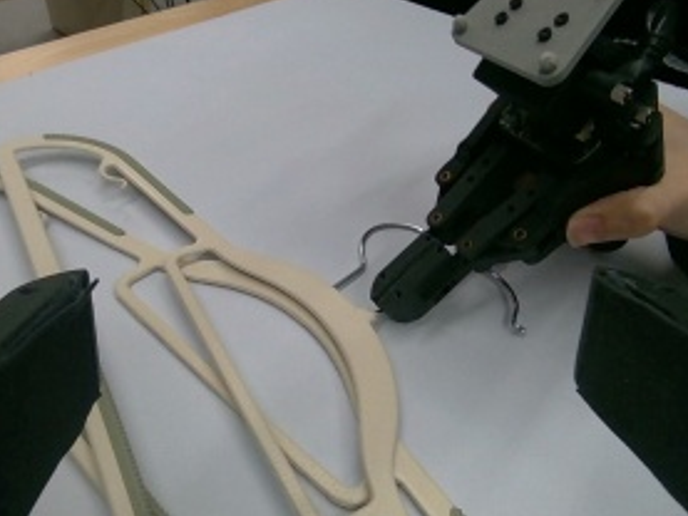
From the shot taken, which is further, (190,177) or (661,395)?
(190,177)

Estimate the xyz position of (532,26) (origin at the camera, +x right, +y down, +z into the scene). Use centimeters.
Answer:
(6.9, -8.7, 21.0)

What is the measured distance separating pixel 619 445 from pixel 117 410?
20.1 cm

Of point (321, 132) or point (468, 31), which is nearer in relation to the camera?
point (468, 31)

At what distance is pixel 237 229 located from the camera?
0.961ft

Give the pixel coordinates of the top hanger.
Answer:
(301, 298)

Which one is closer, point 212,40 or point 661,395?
point 661,395

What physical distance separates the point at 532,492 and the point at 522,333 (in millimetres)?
79

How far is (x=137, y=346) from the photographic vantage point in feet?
0.744

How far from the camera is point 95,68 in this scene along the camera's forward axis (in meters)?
0.411

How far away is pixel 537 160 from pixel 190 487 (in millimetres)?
194

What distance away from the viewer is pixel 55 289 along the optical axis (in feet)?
0.260

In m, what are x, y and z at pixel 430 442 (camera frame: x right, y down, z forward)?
(0.033, 0.073, 0.216)

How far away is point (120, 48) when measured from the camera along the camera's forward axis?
0.440m

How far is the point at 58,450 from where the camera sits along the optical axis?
0.076 meters

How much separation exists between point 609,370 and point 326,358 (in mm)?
157

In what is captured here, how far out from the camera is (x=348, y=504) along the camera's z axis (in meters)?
0.192

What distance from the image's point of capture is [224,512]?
18.3cm
